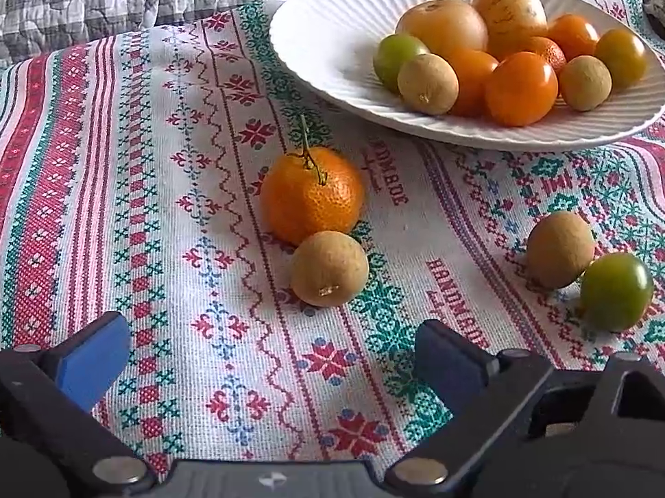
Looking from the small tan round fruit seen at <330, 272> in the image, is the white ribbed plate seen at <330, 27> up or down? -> Up
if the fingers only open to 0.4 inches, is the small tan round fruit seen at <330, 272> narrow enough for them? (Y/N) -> N
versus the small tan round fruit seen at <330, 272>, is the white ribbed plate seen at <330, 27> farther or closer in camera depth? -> Farther
